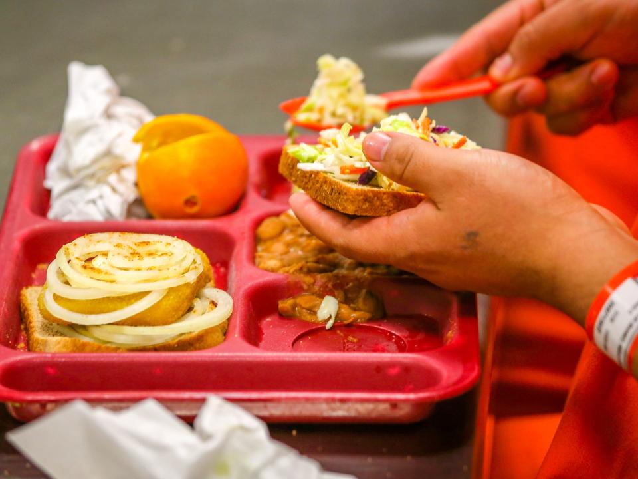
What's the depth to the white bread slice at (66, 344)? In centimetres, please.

59.9 cm.

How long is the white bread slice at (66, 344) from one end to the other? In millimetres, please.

100 mm.

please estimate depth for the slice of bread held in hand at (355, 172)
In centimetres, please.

64.4 cm.

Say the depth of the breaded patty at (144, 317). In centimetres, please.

59.9 cm.

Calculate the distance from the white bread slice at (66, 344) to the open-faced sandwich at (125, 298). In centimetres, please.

3.8 cm.

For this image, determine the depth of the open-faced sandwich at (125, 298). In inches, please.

23.5 in.

